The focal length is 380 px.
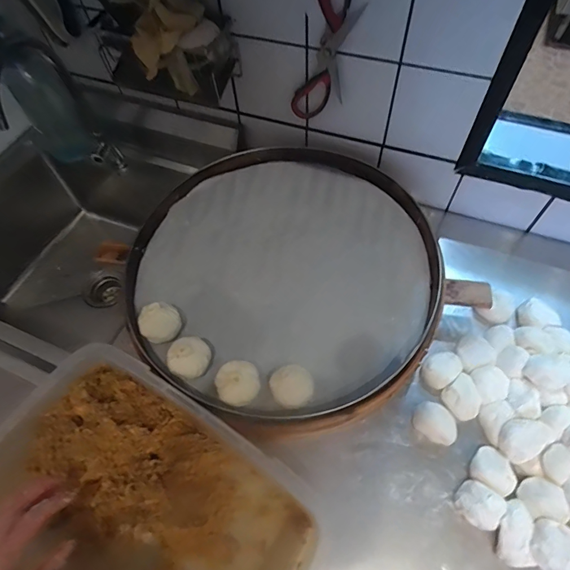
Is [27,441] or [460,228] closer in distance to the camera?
[27,441]

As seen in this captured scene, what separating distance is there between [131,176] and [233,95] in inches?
15.79

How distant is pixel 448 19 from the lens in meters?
0.53

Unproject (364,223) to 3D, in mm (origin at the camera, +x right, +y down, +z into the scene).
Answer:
(141, -110, 680)

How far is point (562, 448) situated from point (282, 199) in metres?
0.57

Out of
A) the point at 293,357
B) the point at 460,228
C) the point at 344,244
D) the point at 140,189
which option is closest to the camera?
the point at 293,357

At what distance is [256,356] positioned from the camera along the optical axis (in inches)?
22.76

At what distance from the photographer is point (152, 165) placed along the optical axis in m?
0.99

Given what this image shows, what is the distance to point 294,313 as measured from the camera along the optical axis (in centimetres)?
60.7

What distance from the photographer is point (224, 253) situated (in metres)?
0.66

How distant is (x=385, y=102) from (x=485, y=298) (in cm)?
35.8

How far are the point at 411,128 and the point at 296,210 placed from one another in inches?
9.55

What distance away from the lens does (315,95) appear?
66.1 cm

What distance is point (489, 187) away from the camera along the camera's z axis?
700mm

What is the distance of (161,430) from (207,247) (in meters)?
0.31

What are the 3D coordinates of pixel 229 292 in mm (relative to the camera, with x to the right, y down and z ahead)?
(-91, 12, 625)

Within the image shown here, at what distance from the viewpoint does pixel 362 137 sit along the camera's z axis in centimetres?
71.0

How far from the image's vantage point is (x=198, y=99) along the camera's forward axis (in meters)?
0.66

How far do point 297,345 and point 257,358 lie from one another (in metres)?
0.06

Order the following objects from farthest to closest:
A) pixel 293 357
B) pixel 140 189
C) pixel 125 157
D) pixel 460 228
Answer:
pixel 140 189 > pixel 125 157 > pixel 460 228 > pixel 293 357

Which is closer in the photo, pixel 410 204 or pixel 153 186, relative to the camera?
pixel 410 204

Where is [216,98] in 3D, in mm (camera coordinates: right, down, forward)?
(-118, -320, 656)
